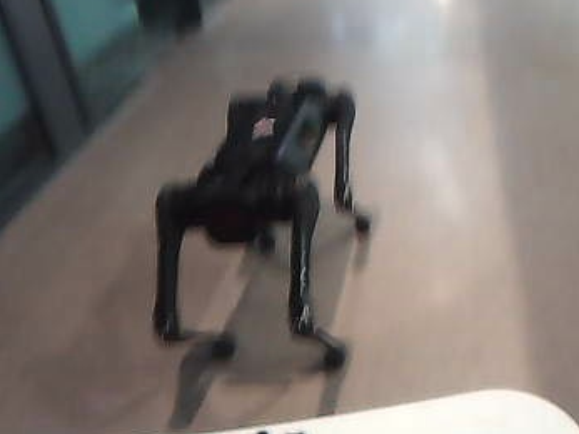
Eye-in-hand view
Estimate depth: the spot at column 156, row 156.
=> 2.74 m
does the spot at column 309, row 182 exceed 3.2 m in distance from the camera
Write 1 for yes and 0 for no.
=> 0
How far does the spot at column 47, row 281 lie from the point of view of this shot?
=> 2.14 m
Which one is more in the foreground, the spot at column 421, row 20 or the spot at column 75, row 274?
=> the spot at column 75, row 274
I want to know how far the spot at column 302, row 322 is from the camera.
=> 1.36 m
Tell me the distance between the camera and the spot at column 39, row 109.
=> 2.70 m
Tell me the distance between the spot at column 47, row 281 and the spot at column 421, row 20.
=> 2.20 m
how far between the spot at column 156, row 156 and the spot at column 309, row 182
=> 1.40 m
